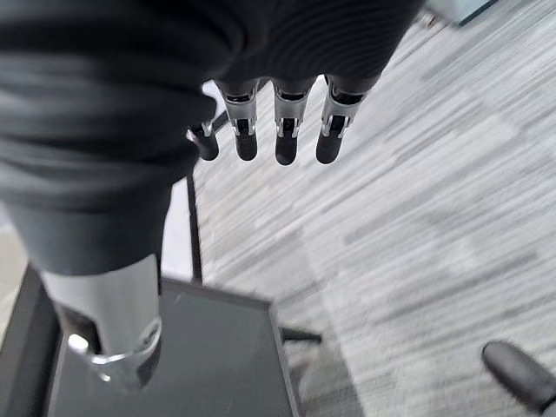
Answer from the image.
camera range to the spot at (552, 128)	0.541 m
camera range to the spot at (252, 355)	0.431 m
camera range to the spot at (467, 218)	0.578 m
